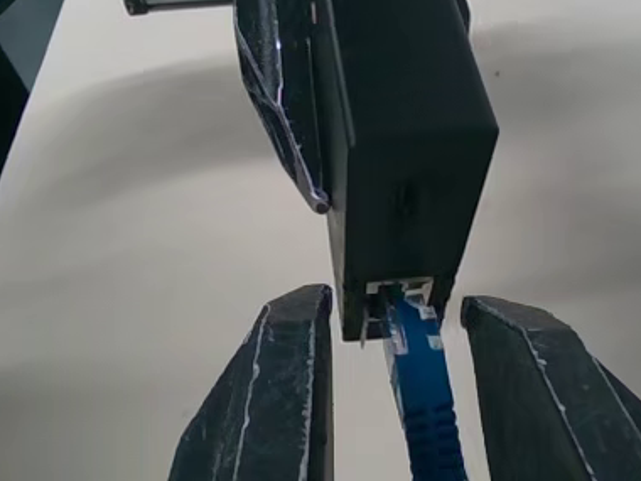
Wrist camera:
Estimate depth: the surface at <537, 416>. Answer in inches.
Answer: ~2.8 inches
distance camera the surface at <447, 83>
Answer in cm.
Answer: ~9.7 centimetres
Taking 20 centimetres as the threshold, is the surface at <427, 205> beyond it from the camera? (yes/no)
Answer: no
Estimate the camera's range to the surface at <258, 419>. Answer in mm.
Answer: ~66 millimetres
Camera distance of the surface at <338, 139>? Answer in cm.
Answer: ~9.9 centimetres
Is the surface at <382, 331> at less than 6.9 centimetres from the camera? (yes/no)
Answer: no
